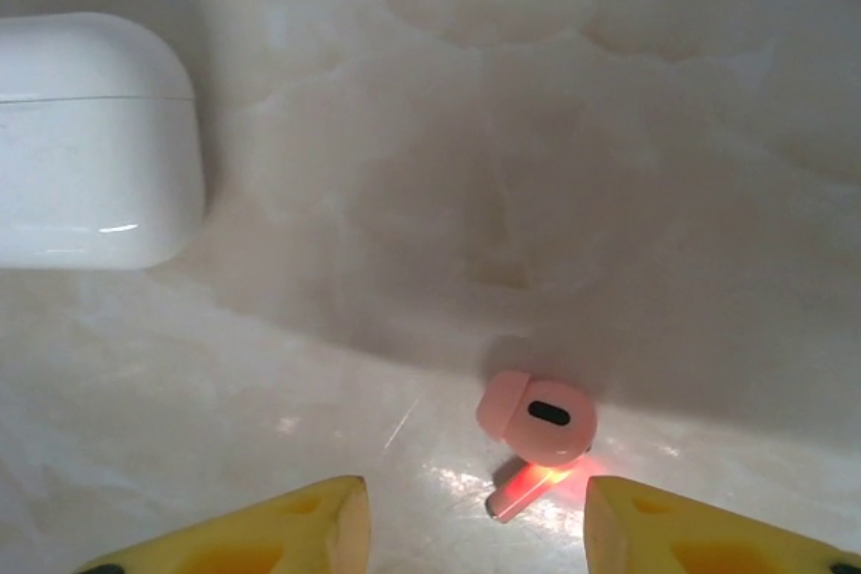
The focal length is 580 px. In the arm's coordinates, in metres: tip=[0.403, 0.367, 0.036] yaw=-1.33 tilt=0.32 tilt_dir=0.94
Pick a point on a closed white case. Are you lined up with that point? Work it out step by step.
Closed white case: pixel (89, 138)
Going straight down, the gripper lands at: (501, 437)
Gap right in the image ~ -0.066 m
Gap up in the image ~ 0.058 m
Image right, in the arm's axes = (cos(yaw), sin(yaw)) = (cos(-1.33), sin(-1.33)) = (0.238, -0.971)
Image up, in the arm's axes = (-sin(yaw), cos(yaw)) = (0.971, 0.238)
Move = gap right * image right + gap up * image up = -0.066 * (0.238, -0.971) + 0.058 * (0.971, 0.238) = (0.041, 0.078) m
New position = tip + move = (0.403, 0.367) + (0.041, 0.078) = (0.444, 0.445) m
Distance to move = sqrt(0.041**2 + 0.078**2) = 0.088 m
Lined up (within 0.02 m)? 0.088 >= 0.02, so no
